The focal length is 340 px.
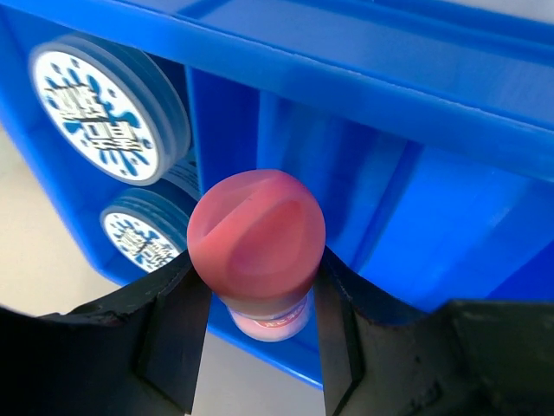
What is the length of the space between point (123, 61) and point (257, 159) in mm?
101

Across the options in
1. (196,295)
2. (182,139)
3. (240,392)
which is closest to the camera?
(196,295)

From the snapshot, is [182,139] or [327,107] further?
[182,139]

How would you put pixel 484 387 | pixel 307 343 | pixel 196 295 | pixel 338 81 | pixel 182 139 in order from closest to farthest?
1. pixel 484 387
2. pixel 338 81
3. pixel 196 295
4. pixel 182 139
5. pixel 307 343

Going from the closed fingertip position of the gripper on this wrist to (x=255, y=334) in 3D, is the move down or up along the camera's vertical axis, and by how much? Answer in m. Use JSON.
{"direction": "down", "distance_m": 0.041}

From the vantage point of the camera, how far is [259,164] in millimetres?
210

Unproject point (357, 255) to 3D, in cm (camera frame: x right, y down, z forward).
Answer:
(5.4, 3.0, 22.9)

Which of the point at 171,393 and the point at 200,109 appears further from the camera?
the point at 200,109

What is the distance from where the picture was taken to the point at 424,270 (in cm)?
21.5

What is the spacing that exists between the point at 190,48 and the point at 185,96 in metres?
0.054

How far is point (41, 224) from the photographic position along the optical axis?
0.324 meters

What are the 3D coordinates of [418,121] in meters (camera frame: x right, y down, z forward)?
(0.029, -0.019, 0.070)

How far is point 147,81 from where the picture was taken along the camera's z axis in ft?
0.399

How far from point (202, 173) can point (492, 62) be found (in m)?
0.112

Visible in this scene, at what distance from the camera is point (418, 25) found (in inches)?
4.26

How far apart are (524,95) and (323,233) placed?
68 mm

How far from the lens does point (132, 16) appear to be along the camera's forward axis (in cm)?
8.3

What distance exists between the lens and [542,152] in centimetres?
6.5

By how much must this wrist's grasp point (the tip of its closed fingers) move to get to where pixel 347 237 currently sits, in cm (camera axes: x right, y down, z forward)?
(5.3, 0.0, 7.5)

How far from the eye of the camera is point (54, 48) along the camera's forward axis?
0.384 ft

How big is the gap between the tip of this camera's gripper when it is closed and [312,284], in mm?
34

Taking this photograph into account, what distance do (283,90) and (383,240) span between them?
154 mm

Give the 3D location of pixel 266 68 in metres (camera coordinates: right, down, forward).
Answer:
(-0.002, -0.032, 0.077)

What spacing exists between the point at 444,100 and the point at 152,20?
0.227 feet

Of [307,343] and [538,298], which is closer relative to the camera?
[538,298]

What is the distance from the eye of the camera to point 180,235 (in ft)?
0.608

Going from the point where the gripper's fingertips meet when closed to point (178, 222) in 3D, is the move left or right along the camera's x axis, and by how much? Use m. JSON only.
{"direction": "left", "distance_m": 0.048}
